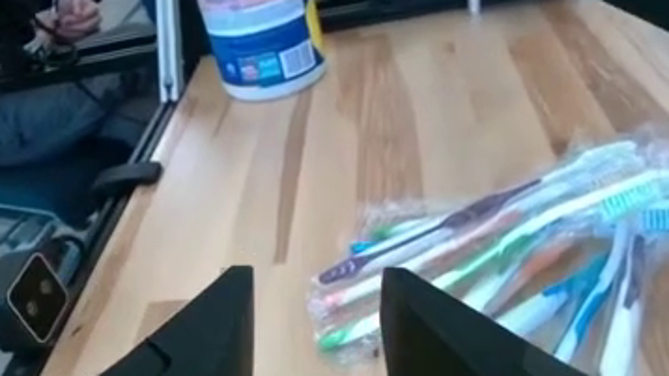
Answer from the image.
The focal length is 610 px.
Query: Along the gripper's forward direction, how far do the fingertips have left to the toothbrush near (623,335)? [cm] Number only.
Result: 12.9
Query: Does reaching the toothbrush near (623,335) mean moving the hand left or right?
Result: right
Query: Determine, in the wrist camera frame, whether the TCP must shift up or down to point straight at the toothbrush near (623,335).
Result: down
